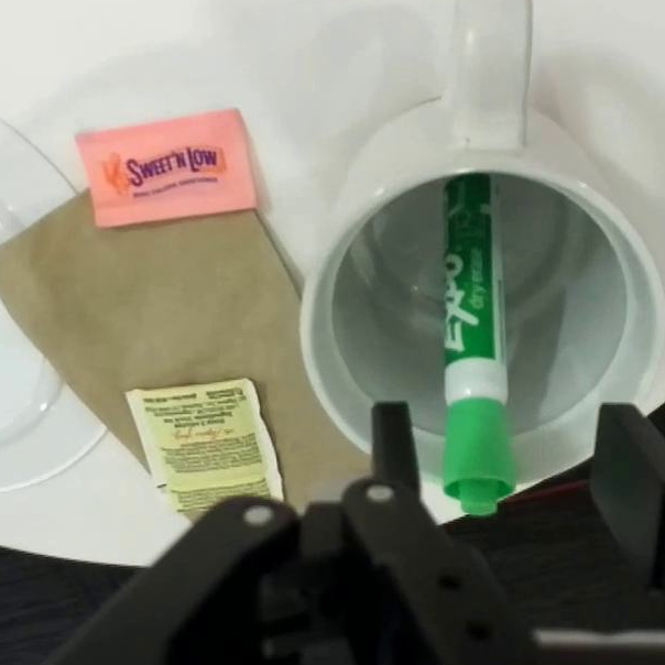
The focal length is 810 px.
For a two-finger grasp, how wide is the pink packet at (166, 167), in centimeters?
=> 3.5 centimeters
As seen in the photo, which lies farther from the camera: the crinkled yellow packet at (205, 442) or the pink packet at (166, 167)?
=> The crinkled yellow packet
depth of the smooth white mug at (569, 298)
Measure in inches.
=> 10.3 inches
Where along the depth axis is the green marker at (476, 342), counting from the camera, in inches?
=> 8.6 inches
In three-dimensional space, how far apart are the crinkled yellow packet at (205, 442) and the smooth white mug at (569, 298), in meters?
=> 0.167 meters
